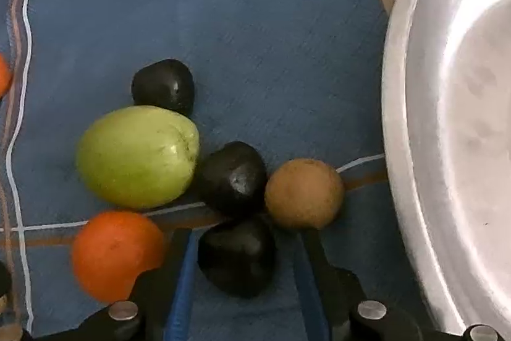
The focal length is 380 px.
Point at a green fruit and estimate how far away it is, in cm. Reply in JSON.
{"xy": [135, 159], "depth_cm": 12.6}
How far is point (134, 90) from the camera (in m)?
0.15
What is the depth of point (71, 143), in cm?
17.0
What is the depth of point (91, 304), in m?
0.14
